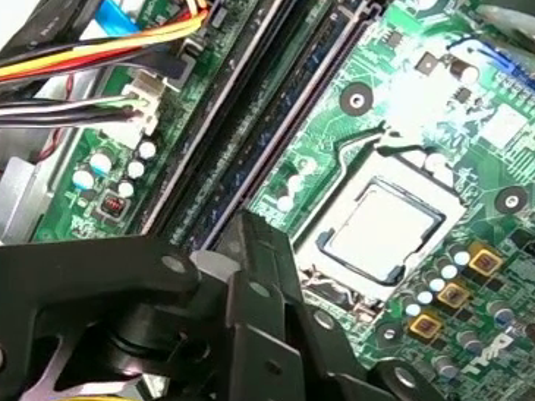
Swinging the camera right or left would put the square metal CPU socket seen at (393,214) farther from the centre of view. Which is it?
left
If only the right half of the picture were blacked out, would the square metal CPU socket be mostly blacked out too?
yes
